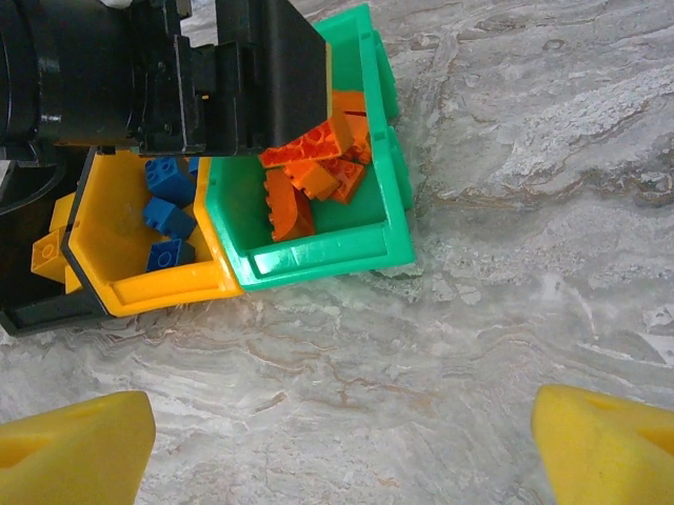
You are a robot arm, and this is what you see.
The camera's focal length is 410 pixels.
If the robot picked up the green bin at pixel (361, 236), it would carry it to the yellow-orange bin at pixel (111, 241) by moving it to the left in the frame.
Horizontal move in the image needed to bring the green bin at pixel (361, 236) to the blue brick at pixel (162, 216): left.
